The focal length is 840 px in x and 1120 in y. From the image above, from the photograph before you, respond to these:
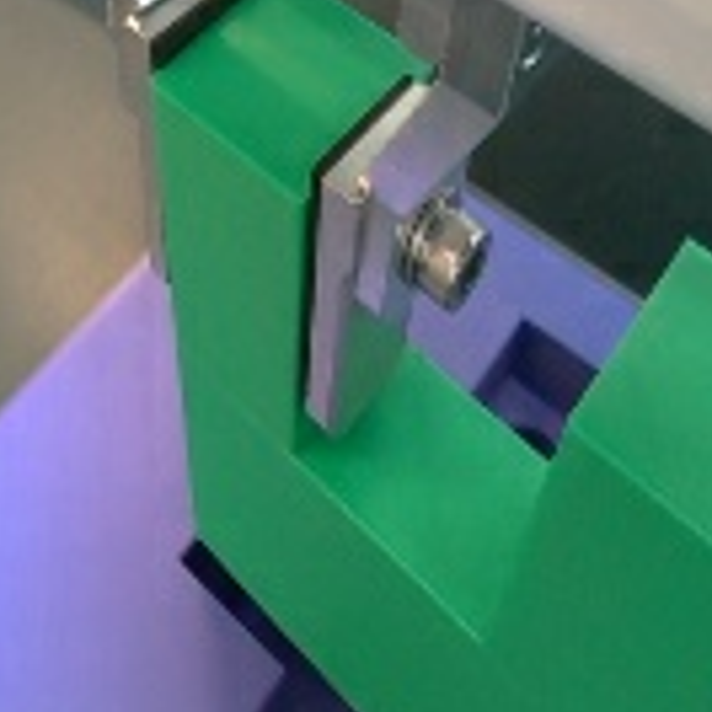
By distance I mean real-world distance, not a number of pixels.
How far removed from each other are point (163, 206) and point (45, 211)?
21.6 cm

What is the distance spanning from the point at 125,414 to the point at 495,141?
19.2 cm

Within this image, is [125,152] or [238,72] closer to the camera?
[238,72]

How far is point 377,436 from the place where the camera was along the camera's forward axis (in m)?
0.158

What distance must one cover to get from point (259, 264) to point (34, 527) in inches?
4.25

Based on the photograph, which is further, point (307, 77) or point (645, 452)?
point (307, 77)

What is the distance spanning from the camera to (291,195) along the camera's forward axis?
0.119 metres

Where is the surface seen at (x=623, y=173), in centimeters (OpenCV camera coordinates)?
(9.8, -5.0, 33.6)

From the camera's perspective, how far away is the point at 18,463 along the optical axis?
0.698 feet

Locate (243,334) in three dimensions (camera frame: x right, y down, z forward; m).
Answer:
(-0.019, -0.003, 0.144)

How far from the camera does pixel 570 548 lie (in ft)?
0.372

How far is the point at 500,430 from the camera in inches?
6.31

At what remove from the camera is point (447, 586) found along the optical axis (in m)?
0.144

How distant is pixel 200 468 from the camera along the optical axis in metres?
0.182

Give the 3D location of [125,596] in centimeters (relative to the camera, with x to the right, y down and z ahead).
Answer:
(-5.6, 4.4, 19.7)

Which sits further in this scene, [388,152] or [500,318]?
[500,318]

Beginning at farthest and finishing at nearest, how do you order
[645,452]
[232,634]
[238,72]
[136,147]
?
[136,147]
[232,634]
[238,72]
[645,452]

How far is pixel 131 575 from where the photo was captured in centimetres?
20.0

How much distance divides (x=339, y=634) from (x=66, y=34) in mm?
300

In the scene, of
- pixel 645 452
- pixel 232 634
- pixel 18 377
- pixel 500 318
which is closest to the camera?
pixel 645 452

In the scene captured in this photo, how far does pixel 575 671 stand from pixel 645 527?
0.029 metres

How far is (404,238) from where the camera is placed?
0.117 m

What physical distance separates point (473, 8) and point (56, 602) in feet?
0.473
